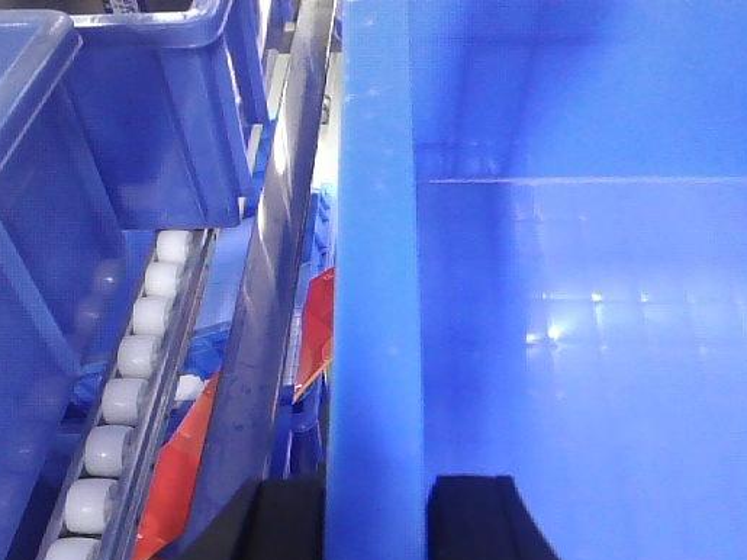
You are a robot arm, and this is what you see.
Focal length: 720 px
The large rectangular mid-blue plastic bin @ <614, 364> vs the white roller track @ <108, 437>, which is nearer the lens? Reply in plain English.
Between the large rectangular mid-blue plastic bin @ <614, 364> and the white roller track @ <108, 437>, the one more in the foreground is the large rectangular mid-blue plastic bin.

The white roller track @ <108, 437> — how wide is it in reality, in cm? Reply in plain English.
Measured across, the white roller track @ <108, 437> comes to 2.4 centimetres.

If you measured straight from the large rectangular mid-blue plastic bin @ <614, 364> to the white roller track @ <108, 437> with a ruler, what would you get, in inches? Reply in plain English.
Between the large rectangular mid-blue plastic bin @ <614, 364> and the white roller track @ <108, 437>, the distance is 11.6 inches.

